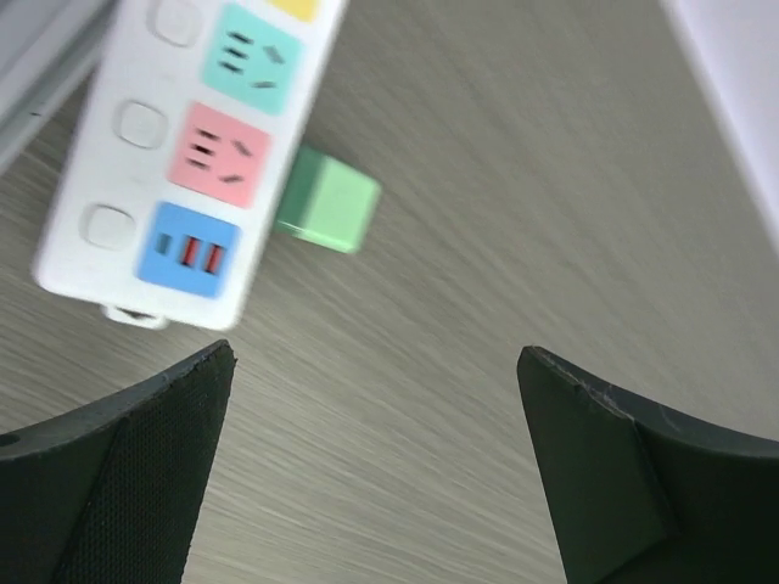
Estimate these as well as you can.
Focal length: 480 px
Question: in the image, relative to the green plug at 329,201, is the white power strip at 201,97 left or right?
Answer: left

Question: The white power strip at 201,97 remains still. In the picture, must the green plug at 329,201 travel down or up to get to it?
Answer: up

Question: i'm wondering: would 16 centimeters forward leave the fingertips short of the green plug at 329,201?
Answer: no

